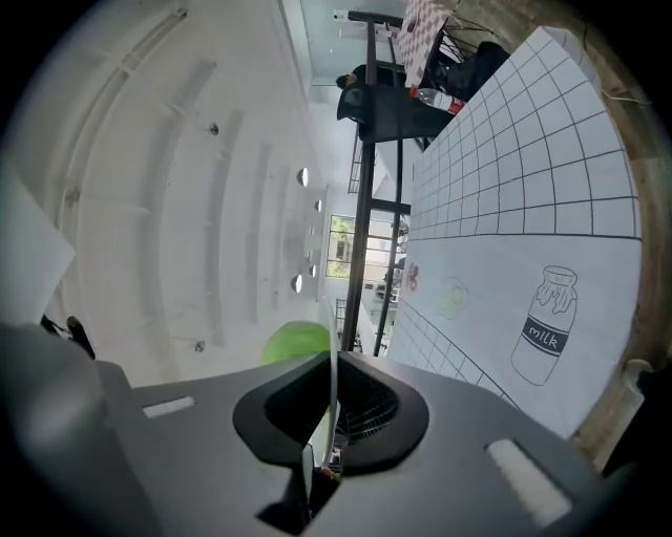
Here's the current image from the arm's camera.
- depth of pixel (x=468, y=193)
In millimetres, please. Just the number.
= 353
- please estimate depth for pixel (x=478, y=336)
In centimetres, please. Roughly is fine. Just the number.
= 29
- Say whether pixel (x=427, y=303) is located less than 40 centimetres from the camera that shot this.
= No.
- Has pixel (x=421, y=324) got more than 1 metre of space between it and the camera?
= No.
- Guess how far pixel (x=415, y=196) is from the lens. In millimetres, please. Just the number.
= 710
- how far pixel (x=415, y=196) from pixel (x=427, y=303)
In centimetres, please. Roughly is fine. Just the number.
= 53
